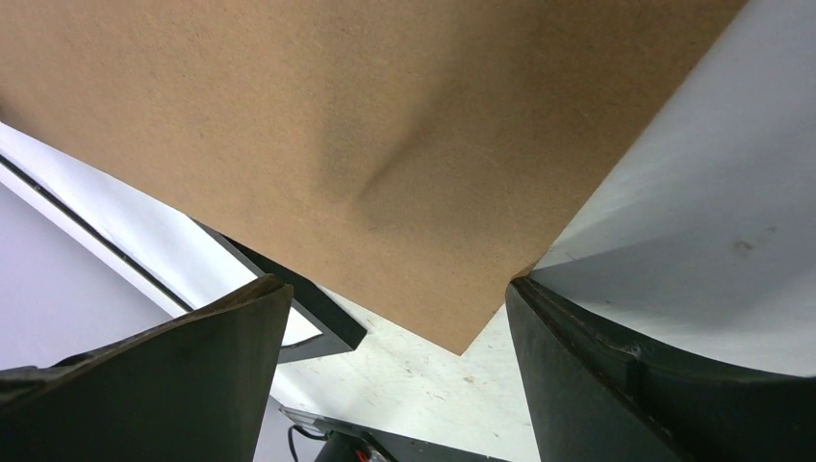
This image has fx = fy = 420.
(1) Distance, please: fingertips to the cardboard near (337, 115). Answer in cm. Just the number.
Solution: 6.0
